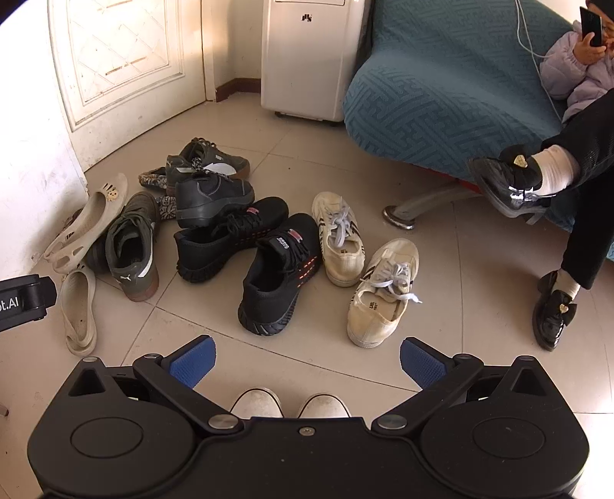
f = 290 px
How far does the camera sit from pixel x=354, y=175, in cm? Tell me briefly. In camera coordinates, pixel x=354, y=175 has a depth of 80.7cm.
How far does the camera sit from pixel x=288, y=265, in cm? Tell me briefly. In camera coordinates, pixel x=288, y=265 has a depth of 48.2cm.
How far does the camera sit from pixel x=330, y=118, in cm? Tell me briefly. In camera coordinates, pixel x=330, y=118 has a depth of 95.0cm.
How far does the camera sit from pixel x=385, y=298, in cm? Tell me briefly. In camera coordinates, pixel x=385, y=298 has a depth of 50.1cm.
How far does the camera sit from pixel x=127, y=310, in cm? Tell me briefly. In camera coordinates, pixel x=127, y=310 has a depth of 47.3cm.
How far does the camera sit from pixel x=161, y=331, in cm? Tell me briefly. In camera coordinates, pixel x=161, y=331 has a depth of 45.6cm.
Please give distance of pixel x=127, y=310 from pixel x=385, y=298. In cm, please. Tell me briefly. Pixel x=127, y=310 and pixel x=385, y=298 sit about 49.0cm from each other.
How far does the camera sit from pixel x=329, y=223, in cm? Tell me briefly. The depth at pixel x=329, y=223 is 58.5cm.
